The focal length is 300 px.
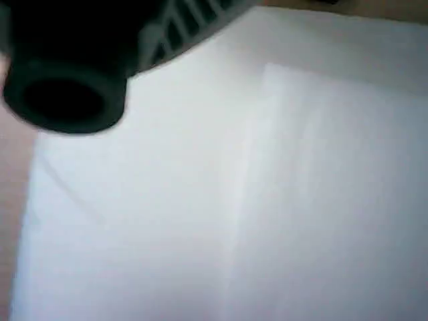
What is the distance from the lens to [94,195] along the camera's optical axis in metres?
0.230

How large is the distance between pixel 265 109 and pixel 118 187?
126 mm

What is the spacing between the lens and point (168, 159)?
0.746ft

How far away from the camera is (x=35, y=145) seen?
21.8 centimetres

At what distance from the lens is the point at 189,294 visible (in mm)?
253

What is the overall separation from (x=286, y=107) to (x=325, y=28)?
0.060m

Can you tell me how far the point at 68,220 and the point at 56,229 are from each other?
0.037 ft

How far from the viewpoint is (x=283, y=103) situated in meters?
0.224

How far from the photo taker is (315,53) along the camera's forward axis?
218 mm

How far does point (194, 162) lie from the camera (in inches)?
9.02

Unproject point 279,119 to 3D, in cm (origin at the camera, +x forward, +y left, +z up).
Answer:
(22.6, -4.3, 3.1)

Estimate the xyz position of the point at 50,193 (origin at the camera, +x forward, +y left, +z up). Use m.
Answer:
(0.227, 0.128, -0.024)

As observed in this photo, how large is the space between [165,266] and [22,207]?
117 mm

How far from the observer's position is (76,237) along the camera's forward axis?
9.29 inches
